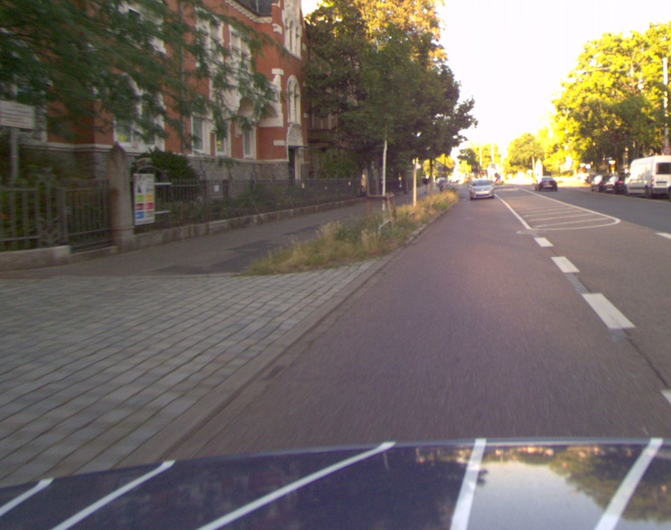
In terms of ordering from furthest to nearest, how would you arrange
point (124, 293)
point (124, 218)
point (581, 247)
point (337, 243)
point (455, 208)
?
point (455, 208), point (337, 243), point (124, 218), point (581, 247), point (124, 293)

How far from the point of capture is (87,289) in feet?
28.9

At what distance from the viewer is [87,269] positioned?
10362 mm

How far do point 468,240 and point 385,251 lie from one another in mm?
2861

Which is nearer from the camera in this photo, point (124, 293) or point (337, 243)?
point (124, 293)

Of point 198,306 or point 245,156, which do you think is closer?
point 198,306

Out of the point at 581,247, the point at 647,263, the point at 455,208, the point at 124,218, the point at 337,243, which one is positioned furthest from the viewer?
the point at 455,208

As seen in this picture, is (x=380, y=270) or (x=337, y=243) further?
(x=337, y=243)

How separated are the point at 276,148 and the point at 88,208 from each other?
21139 mm

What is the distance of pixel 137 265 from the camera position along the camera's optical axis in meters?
10.7

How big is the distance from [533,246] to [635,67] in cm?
3861

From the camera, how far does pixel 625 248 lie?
336 inches

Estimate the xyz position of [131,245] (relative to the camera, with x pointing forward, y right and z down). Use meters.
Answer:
(11.46, -3.62, -0.47)

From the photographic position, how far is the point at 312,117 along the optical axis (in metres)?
39.3

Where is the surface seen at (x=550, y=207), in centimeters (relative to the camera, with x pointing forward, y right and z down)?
(1967, 872, -219)

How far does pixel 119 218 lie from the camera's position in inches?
439

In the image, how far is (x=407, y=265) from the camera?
9927 mm

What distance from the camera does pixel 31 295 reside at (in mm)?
8493

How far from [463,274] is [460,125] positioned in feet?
60.1

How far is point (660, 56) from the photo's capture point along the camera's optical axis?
33.4 metres

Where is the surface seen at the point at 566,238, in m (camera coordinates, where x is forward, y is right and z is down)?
(10.46, 4.98, -0.48)

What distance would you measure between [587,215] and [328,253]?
9216 mm

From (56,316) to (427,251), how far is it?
22.1 feet
